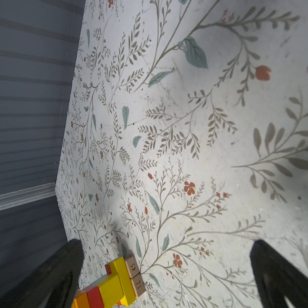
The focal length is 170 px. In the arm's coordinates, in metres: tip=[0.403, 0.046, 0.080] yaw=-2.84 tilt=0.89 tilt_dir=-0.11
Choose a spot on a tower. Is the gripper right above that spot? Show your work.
Tower: pixel (113, 285)
Spot straight below the gripper: (229, 207)
Offset right in the image ≈ -0.154 m
Offset up in the image ≈ -0.158 m
Image right, in the arm's axes = (cos(yaw), sin(yaw)) = (cos(-2.84), sin(-2.84)) = (-0.955, -0.297)
Image up, in the arm's axes = (-sin(yaw), cos(yaw)) = (0.297, -0.955)
Move = offset right × image right + offset up × image up = -0.154 × (-0.955, -0.297) + (-0.158) × (0.297, -0.955) = (0.100, 0.197) m
Goal = tip + move = (0.403, 0.046) + (0.100, 0.197) = (0.503, 0.243) m
Distance to move = √(0.100² + 0.197²) = 0.221 m
Lined up (within 0.02 m)? 0.221 ≥ 0.02, so no
